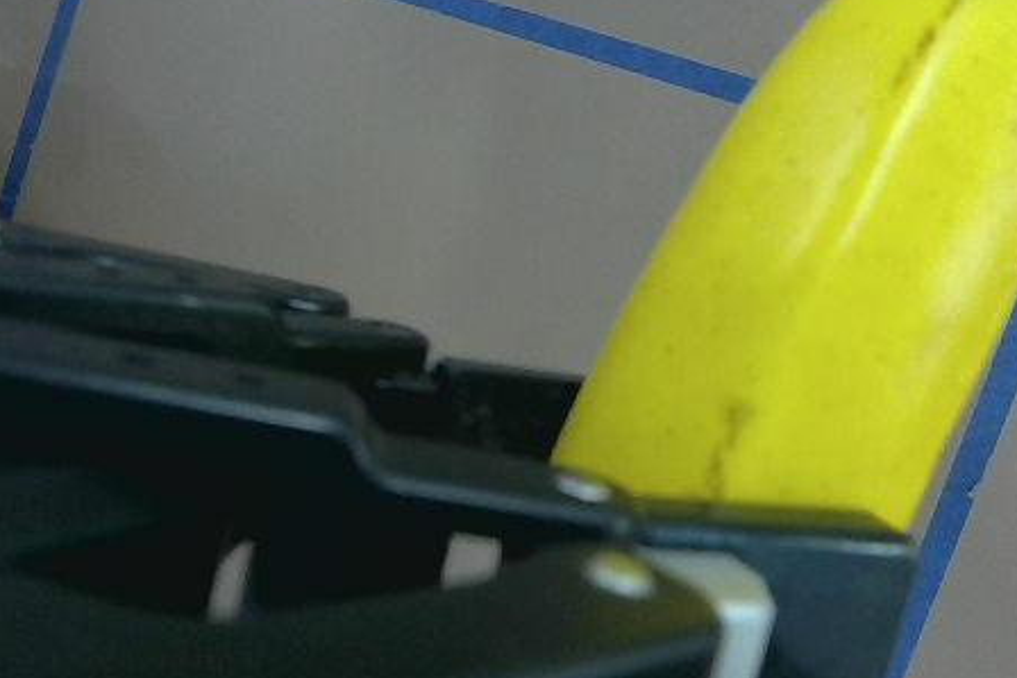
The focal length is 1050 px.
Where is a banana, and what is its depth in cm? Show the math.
Location: (800, 348)
Endpoints: (714, 152), (1016, 296)
Size in the image = sqrt((1016 - 714)^2 + (296 - 152)^2) = 335 px
Physical size ≈ 3.9 cm
Depth = focal length * physical size / size in the image = 1050 * 3.9 / 335 = 12.2 cm
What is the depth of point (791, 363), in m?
0.11
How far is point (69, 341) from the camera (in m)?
0.09
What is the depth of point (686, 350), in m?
0.12
